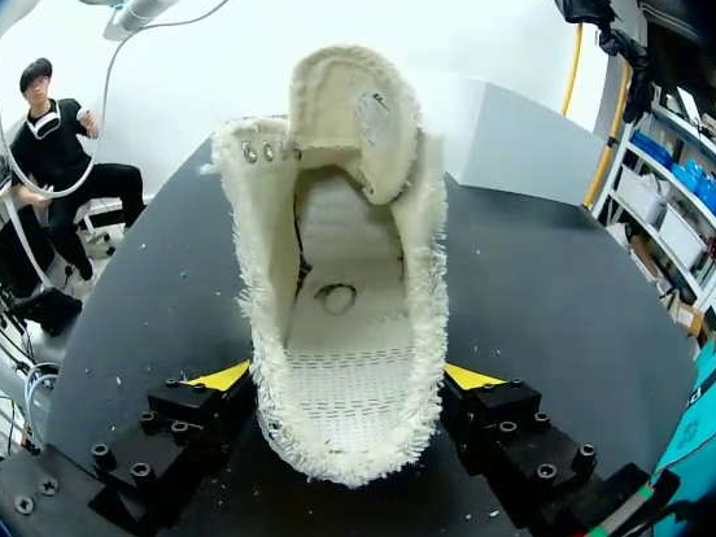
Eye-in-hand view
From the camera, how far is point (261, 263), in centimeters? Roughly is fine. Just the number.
10
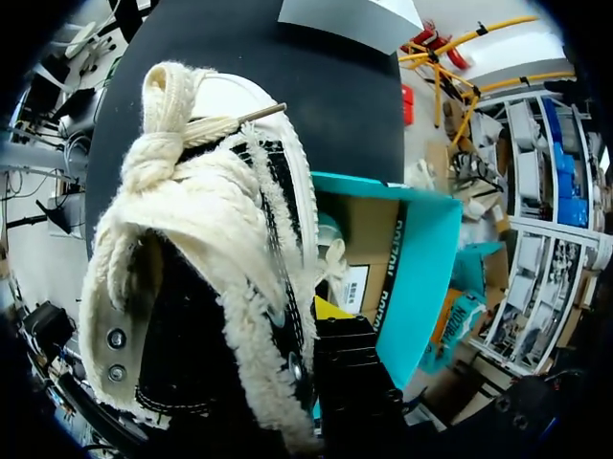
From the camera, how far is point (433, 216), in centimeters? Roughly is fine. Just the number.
31
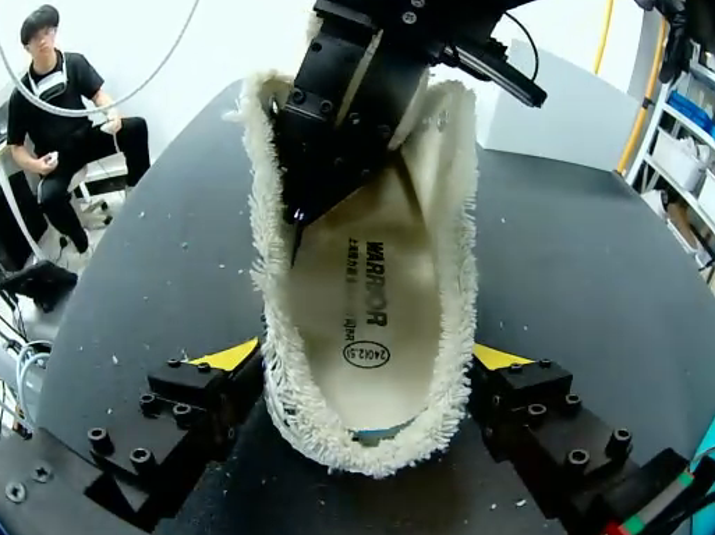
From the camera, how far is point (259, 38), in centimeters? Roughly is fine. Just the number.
106
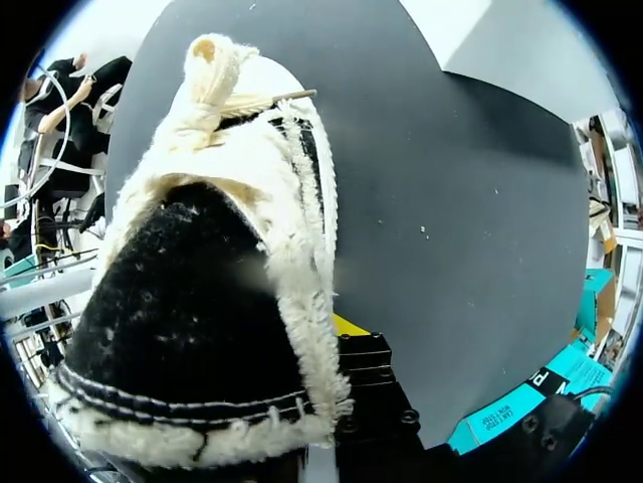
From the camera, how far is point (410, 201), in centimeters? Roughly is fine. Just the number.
13
